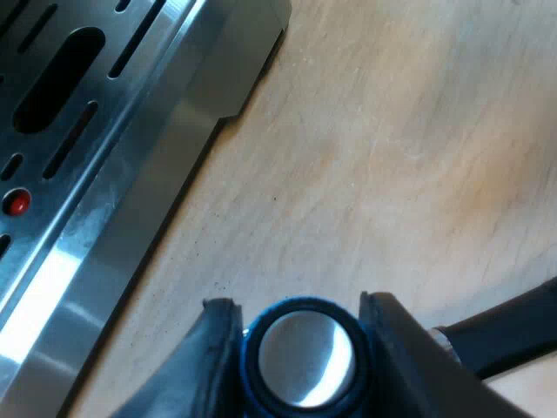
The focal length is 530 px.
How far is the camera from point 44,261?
0.601ft

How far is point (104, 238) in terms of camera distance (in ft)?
0.633

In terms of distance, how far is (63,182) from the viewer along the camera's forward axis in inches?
7.63

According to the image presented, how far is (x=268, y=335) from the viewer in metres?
0.101

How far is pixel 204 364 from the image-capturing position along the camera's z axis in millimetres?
88

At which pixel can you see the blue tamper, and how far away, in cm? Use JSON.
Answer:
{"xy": [305, 357], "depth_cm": 9.9}

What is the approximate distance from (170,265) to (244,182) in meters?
0.052

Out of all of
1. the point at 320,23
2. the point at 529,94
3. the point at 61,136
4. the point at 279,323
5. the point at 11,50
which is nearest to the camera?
the point at 279,323

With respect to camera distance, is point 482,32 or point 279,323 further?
point 482,32

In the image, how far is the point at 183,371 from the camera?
0.283ft

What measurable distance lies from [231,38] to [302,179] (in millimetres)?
70

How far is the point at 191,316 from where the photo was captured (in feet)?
0.744

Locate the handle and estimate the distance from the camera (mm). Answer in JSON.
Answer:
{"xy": [509, 335], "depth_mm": 181}

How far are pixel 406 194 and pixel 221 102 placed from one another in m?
0.093

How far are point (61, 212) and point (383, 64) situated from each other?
17.2cm

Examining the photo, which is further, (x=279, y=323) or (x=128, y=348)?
(x=128, y=348)

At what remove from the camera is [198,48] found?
0.720 ft

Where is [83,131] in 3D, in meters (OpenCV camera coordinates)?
(-0.078, -0.035, 0.204)

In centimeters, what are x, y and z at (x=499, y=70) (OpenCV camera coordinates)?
(10.5, -7.4, 26.2)
